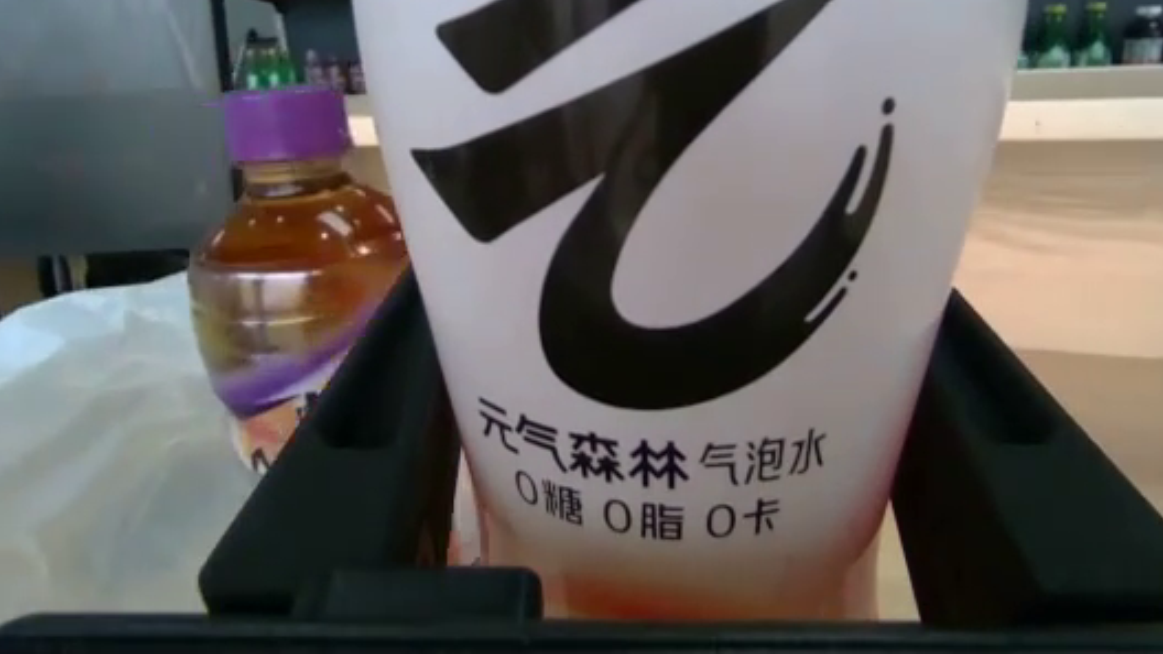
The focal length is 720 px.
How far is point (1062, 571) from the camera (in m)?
0.063
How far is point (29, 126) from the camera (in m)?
0.454
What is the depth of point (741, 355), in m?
0.067
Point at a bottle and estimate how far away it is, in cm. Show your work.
Position in the image: (300, 260)
Endpoints: (255, 467), (333, 94)
Span in pixels = sqrt((333 - 255)^2 + (467 - 94)^2) = 381 px
Real span ≈ 9.5 cm
Distance from the camera = focal length * real span / span in pixels = 720 * 9.5 / 381 = 18.0 cm
